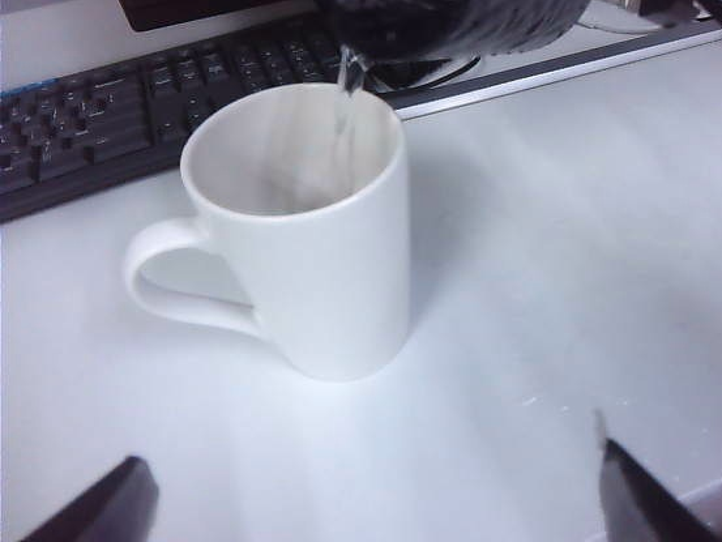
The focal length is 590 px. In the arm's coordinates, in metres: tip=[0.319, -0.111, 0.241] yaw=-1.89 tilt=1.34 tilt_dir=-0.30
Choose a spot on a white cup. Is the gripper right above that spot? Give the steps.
White cup: at (315, 242)
Where the gripper would land: below the image
Gap right in the image ≈ -0.035 m
Gap up in the image ≈ 0.107 m
Image right, in the arm's axes = (cos(yaw), sin(yaw)) = (cos(-1.89), sin(-1.89)) = (-0.314, -0.949)
Image up, in the arm's axes = (-sin(yaw), cos(yaw)) = (0.949, -0.314)
Move = gap right × image right + gap up × image up = -0.035 × (-0.314, -0.949) + 0.107 × (0.949, -0.314) = (0.113, 0.000) m
Target = tip + move = (0.319, -0.111) + (0.113, 0.000) = (0.432, -0.111) m
Distance to move = √(0.113² + 0.000²) = 0.113 m
Lined up (within 0.02 m)? 0.113 ≥ 0.02, so no
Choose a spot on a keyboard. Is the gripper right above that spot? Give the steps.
Keyboard: at (88, 131)
Where the gripper would land: below the image
Gap right in the image ≈ -0.233 m
Gap up in the image ≈ 0.298 m
Image right, in the arm's axes = (cos(yaw), sin(yaw)) = (cos(-1.89), sin(-1.89)) = (-0.314, -0.949)
Image up, in the arm's axes = (-sin(yaw), cos(yaw)) = (0.949, -0.314)
Move = gap right × image right + gap up × image up = -0.233 × (-0.314, -0.949) + 0.298 × (0.949, -0.314) = (0.356, 0.128) m
Target = tip + move = (0.319, -0.111) + (0.356, 0.128) = (0.675, 0.017) m
Distance to move = √(0.356² + 0.128²) = 0.378 m
Lined up (within 0.02 m)? 0.378 ≥ 0.02, so no
